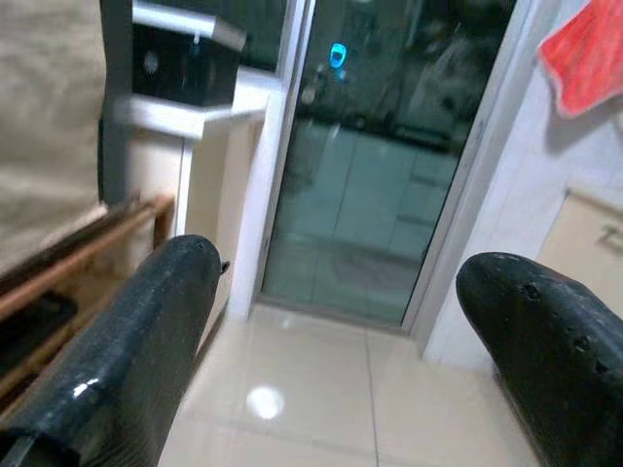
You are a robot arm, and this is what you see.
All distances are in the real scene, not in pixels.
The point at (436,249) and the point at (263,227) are 23.4 inches apart.
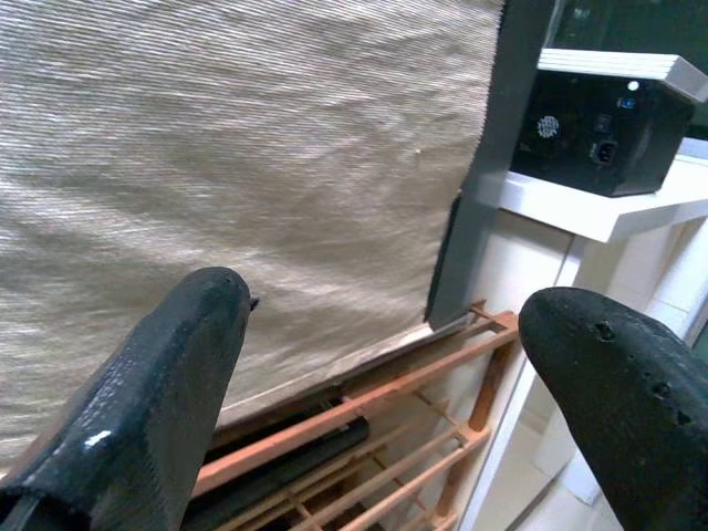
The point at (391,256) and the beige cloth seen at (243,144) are 6.1 inches apart.
